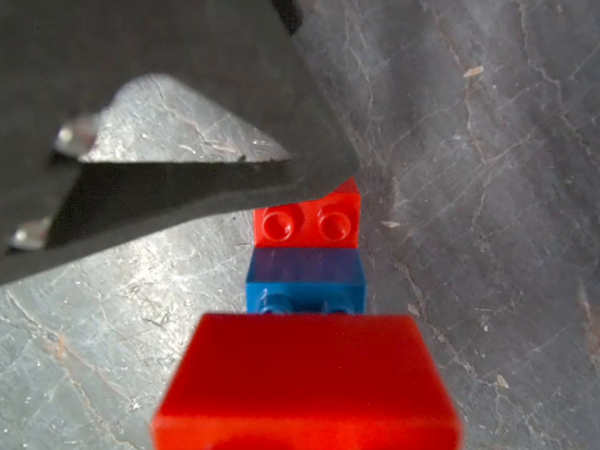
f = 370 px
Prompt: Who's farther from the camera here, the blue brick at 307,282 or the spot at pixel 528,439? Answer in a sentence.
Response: Between the blue brick at 307,282 and the spot at pixel 528,439, the greater distance from the camera belongs to the spot at pixel 528,439.

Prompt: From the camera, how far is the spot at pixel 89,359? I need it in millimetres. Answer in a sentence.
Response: In this image, the depth of the spot at pixel 89,359 is roughly 145 mm.

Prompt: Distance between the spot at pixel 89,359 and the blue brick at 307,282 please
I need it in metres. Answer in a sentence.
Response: As the crow flies, the spot at pixel 89,359 to the blue brick at 307,282 is 0.105 m.

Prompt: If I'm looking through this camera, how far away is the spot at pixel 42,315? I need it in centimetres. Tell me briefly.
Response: The spot at pixel 42,315 sits 14.1 cm from the camera.

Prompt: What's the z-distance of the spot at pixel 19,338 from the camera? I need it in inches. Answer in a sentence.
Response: From where the picture was taken, the spot at pixel 19,338 is about 5.6 in away.

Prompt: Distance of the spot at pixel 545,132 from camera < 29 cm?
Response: yes

